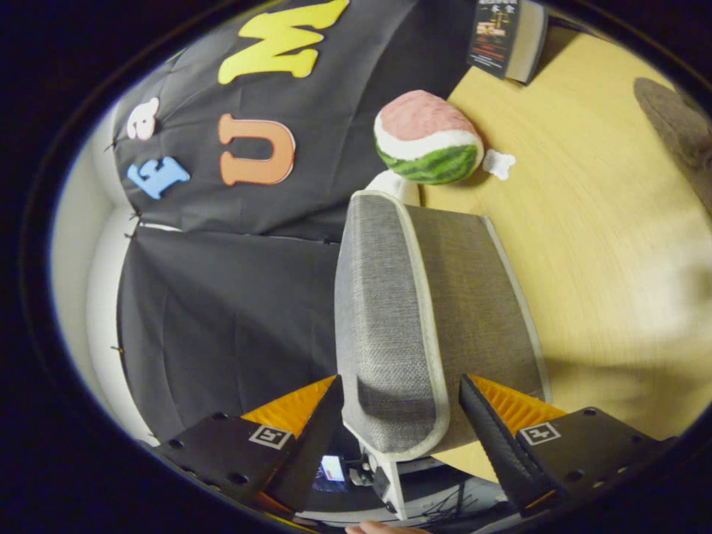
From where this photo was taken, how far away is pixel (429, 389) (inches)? 4.7 inches
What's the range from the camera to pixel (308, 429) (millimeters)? 81 millimeters
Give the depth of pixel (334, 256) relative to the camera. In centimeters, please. 104.2 centimeters
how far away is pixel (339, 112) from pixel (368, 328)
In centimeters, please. 70.2 centimeters
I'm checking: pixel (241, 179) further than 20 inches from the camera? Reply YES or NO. YES
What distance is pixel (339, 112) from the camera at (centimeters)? 55.9 centimeters
